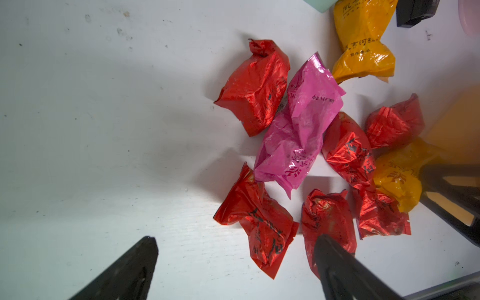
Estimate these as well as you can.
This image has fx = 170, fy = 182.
- Where in 3D space is the red packet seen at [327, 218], relative to the camera? Use the camera axes x right, y down, z forward and give the answer in cm.
= [9.5, 7.0, 17.8]
